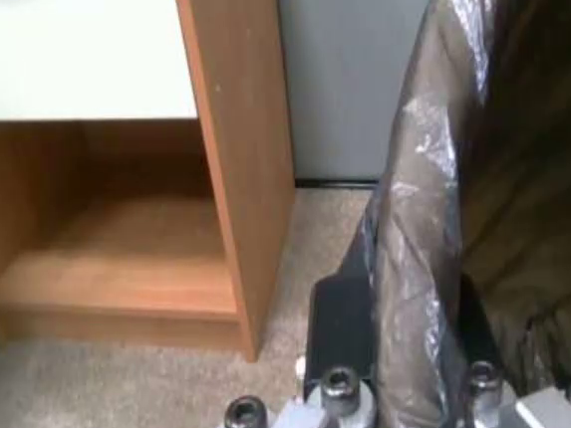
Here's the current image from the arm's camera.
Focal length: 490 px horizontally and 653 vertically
Operator: what depth is point (283, 71) at
Robot: I'd estimate 78.5 centimeters.
Operator: Does point (38, 365) fall at a range of less than 90 centimeters from the camera?
Robot: Yep
Operator: Which is at less depth: point (198, 24) or point (258, 258)?
Robot: It's point (198, 24).
Operator: How far off is point (96, 263) from whoever took this picture?
Robot: 72.9 centimeters from the camera.
Operator: I want to know how far point (262, 240) is from the camera.
Robot: Maybe 68.9 centimeters.
Operator: Estimate how far from the lens point (364, 27) is.
Robot: Maybe 74.0 centimeters.
